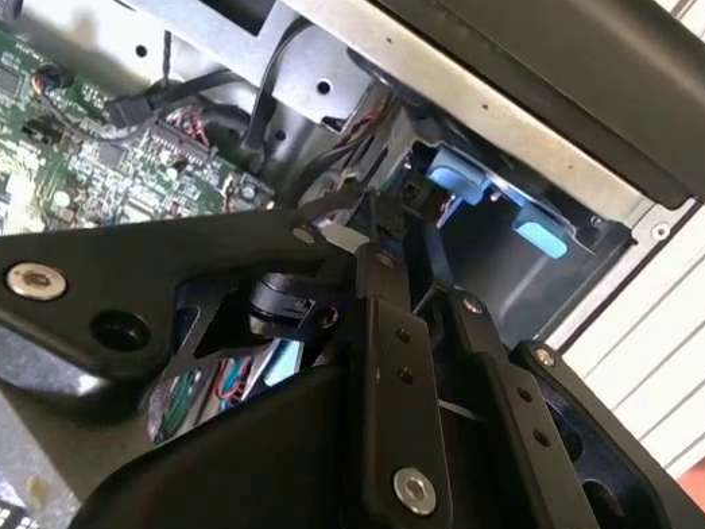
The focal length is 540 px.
**depth of the surface at (241, 41)
(in millimeters)**
189 mm, roughly.

**depth of the surface at (569, 499)
(in millimeters)**
72 mm, roughly.

**depth of the surface at (111, 404)
(in millimeters)**
67 mm, roughly.

**depth of the surface at (645, 463)
(in millimeters)**
93 mm, roughly.

**depth of the surface at (454, 111)
(in millimeters)**
128 mm, roughly.

**depth of the surface at (6, 65)
(in millimeters)**
272 mm, roughly.

**The surface at (131, 293) closer than 170 mm to the lens? (yes/no)**
yes

